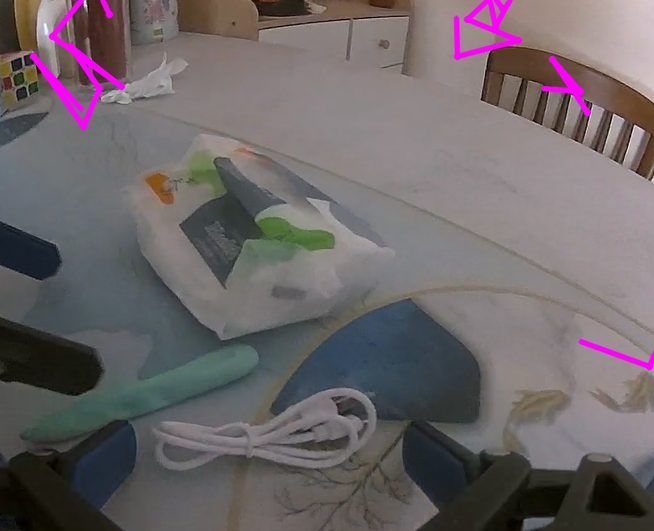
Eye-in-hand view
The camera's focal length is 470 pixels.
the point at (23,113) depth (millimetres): 402
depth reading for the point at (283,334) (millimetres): 200
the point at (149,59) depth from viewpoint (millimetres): 566
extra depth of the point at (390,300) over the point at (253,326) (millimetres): 45
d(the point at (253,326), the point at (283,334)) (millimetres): 22
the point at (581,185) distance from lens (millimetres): 380
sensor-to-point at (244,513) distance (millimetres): 135
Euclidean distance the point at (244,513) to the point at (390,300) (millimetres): 124
